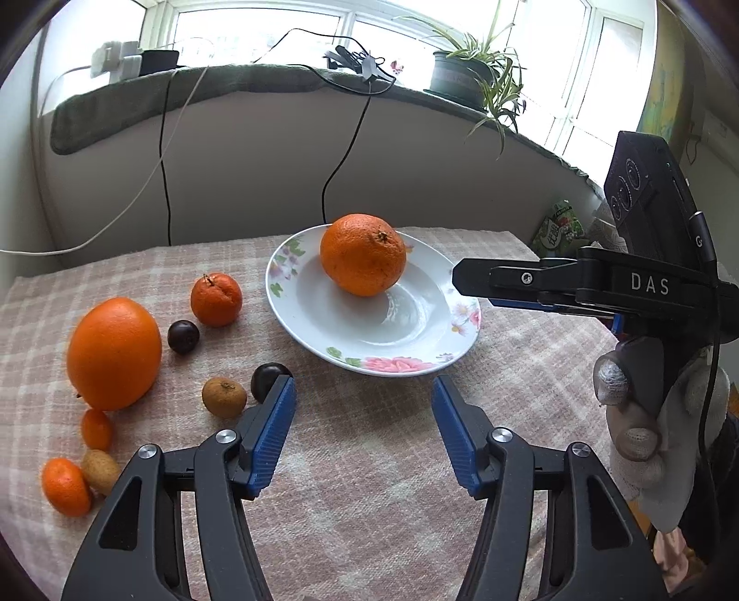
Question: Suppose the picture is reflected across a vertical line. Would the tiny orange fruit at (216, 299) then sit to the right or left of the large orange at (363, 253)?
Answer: right

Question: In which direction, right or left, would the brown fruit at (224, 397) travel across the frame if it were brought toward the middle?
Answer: right

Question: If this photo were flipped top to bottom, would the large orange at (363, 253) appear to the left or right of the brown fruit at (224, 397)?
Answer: right

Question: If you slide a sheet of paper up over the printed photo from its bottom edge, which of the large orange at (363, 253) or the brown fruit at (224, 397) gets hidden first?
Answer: the brown fruit

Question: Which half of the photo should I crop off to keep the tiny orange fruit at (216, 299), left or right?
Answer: right

